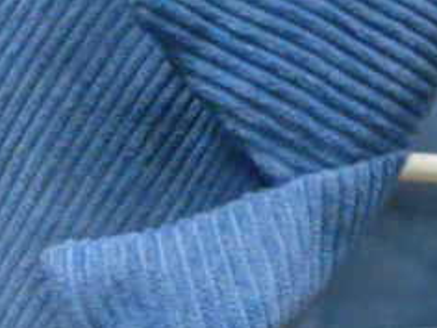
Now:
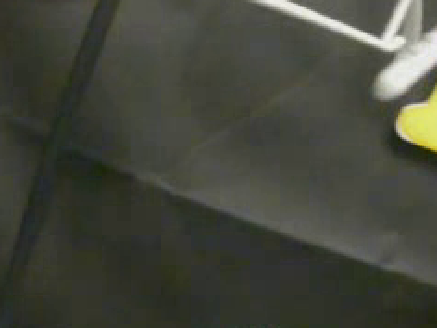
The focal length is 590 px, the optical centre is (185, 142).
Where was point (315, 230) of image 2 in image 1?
hidden
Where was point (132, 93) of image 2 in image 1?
hidden
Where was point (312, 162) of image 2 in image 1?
hidden
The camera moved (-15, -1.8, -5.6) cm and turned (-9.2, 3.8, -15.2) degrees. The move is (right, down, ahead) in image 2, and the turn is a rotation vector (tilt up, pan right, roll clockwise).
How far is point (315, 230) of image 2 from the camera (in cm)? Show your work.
In image 1: hidden, so can't triangulate
Estimated depth ≈ 62.3 cm
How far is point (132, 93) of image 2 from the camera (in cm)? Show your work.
In image 1: hidden, so can't triangulate
Estimated depth ≈ 62.4 cm
